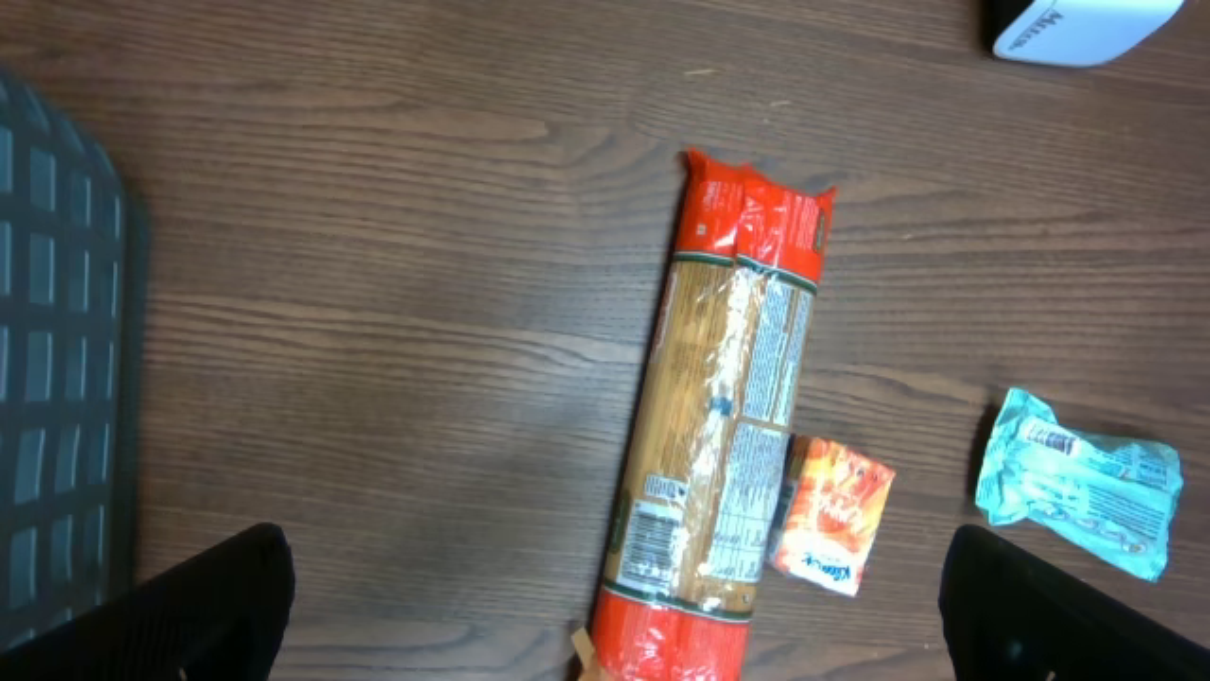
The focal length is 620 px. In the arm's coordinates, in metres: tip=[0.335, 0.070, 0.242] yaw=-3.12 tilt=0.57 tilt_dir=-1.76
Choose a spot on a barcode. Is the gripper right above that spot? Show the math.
Barcode: pixel (645, 574)
Where the gripper would land: (544, 447)
Offset right in the image ≈ 0.051 m
Offset up in the image ≈ -0.062 m
Image right, in the arm's axes = (cos(yaw), sin(yaw)) = (cos(-3.12), sin(-3.12)) = (-1.000, -0.022)
Image up, in the arm's axes = (-sin(yaw), cos(yaw)) = (0.022, -1.000)
Move = offset right · image right + offset up · image up = 0.051 · (-1.000, -0.022) + (-0.062) · (0.022, -1.000) = (-0.052, 0.061) m
New position = tip + move = (0.335, 0.070) + (-0.052, 0.061) = (0.283, 0.131) m
Length of the move = √((-0.052)² + 0.061²) = 0.080 m
Lined up (within 0.02 m)? 0.080 ≥ 0.02, so no
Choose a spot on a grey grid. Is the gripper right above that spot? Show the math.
Grey grid: pixel (61, 188)
Where the gripper would land: (544, 447)
Offset right in the image ≈ -0.205 m
Offset up in the image ≈ 0.111 m
Image right, in the arm's axes = (cos(yaw), sin(yaw)) = (cos(-3.12), sin(-3.12)) = (-1.000, -0.022)
Image up, in the arm's axes = (-sin(yaw), cos(yaw)) = (0.022, -1.000)
Move = offset right · image right + offset up · image up = -0.205 · (-1.000, -0.022) + 0.111 · (0.022, -1.000) = (0.207, -0.106) m
New position = tip + move = (0.335, 0.070) + (0.207, -0.106) = (0.542, -0.036) m
Length of the move = √(0.207² + (-0.106)²) = 0.233 m
Lined up (within 0.02 m)? 0.233 ≥ 0.02, so no
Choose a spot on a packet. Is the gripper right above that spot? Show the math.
Packet: pixel (1089, 483)
Where the gripper would land: (544, 447)
Offset right in the image ≈ 0.318 m
Offset up in the image ≈ -0.020 m
Image right, in the arm's axes = (cos(yaw), sin(yaw)) = (cos(-3.12), sin(-3.12)) = (-1.000, -0.022)
Image up, in the arm's axes = (-sin(yaw), cos(yaw)) = (0.022, -1.000)
Move = offset right · image right + offset up · image up = 0.318 · (-1.000, -0.022) + (-0.020) · (0.022, -1.000) = (-0.318, 0.013) m
New position = tip + move = (0.335, 0.070) + (-0.318, 0.013) = (0.017, 0.083) m
Length of the move = √((-0.318)² + 0.013²) = 0.318 m
Lined up (within 0.02 m)? 0.318 ≥ 0.02, so no
